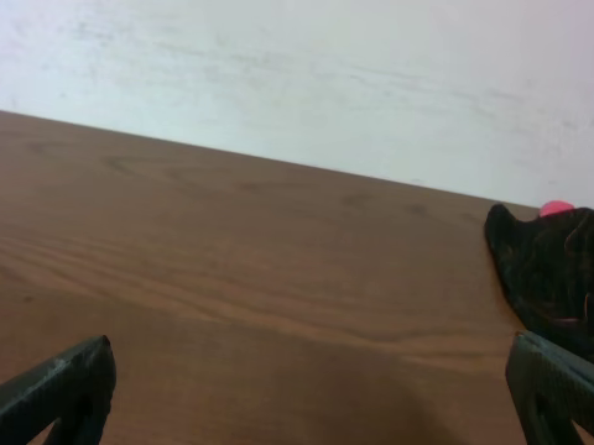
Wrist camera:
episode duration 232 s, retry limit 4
Which of the spot at pixel (348, 211) or the spot at (559, 284) is the shorter distance from the camera?

the spot at (559, 284)

Could you estimate how far the spot at pixel (38, 312) is from the camera? Roughly is fine. Say it as you would aloud.

thirty-one centimetres

Camera distance of the spot at pixel (430, 50)? Roughly is fine. Say it as you would aloud.

fifty-one centimetres

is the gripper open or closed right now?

The gripper is open.

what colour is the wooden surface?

brown

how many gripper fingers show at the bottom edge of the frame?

two

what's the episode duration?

232 s

